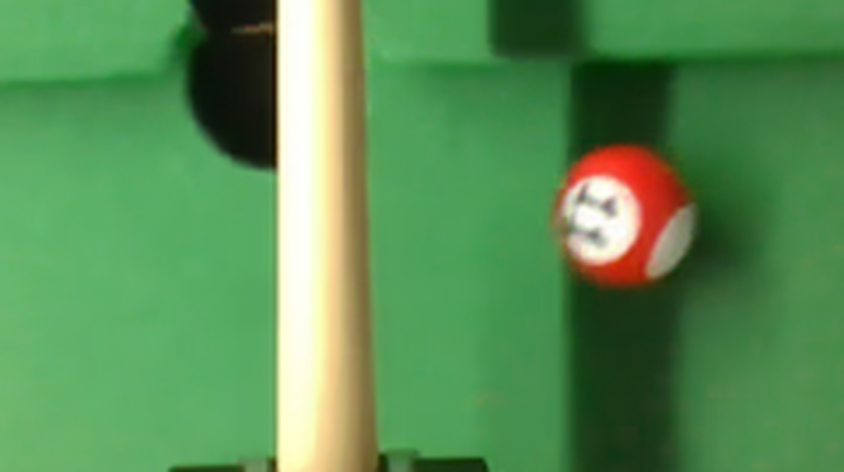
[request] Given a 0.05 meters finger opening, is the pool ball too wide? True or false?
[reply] False
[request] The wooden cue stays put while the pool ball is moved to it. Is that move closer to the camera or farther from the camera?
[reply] Closer
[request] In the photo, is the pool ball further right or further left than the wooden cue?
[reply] Right
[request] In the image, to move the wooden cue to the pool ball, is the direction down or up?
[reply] Up
